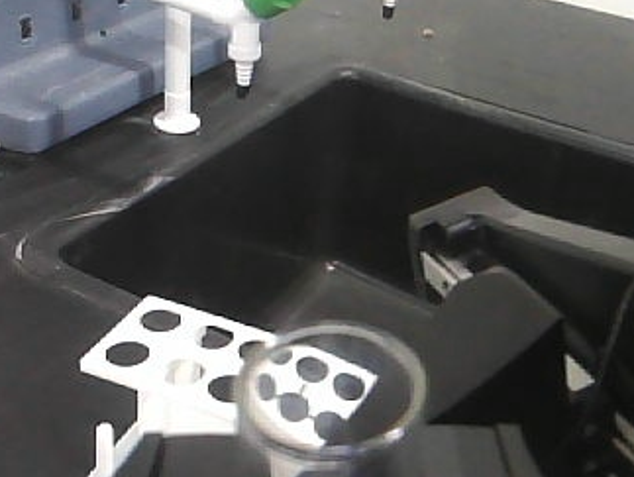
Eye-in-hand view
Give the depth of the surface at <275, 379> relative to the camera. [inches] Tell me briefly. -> The camera is separated from the surface at <275, 379> by 4.2 in.
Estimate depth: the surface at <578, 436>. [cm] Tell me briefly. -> The surface at <578, 436> appears at a camera distance of 20.0 cm.
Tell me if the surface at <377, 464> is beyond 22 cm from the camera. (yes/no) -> No
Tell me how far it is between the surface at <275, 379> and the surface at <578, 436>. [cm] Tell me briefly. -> The surface at <578, 436> lies at a distance from the surface at <275, 379> of about 11.3 cm.
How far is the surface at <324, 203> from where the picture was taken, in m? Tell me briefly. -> In this image, the depth of the surface at <324, 203> is roughly 1.157 m.
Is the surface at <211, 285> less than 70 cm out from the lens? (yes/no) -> No
